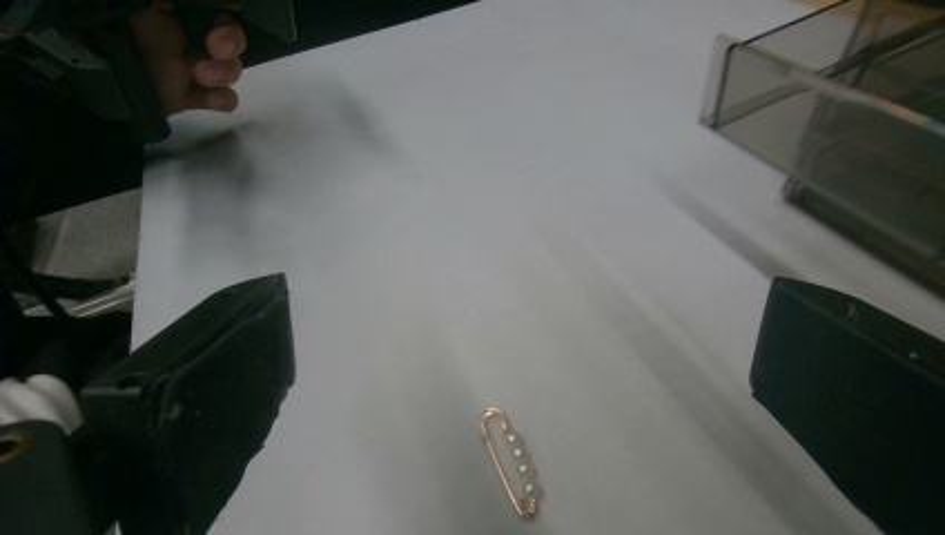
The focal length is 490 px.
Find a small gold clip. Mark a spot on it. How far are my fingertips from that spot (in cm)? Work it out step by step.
Where the fingertips would meet: pixel (510, 295), depth ~ 11.2 cm
Small gold clip: pixel (522, 498), depth ~ 15.6 cm
Ahead = object depth - fingertip depth = 15.6 - 11.2 = 4.4 cm
Right of the fingertips ~ 0.8 cm
Down from the fingertips ~ 6.8 cm
Straight-line distance = sqrt(ahead**2 + right**2 + down**2) = sqrt(4.4**2 + 0.8**2 + 6.8**2) = 8.1 cm
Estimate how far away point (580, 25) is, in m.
0.406
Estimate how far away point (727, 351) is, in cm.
18.2
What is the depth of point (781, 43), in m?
0.145
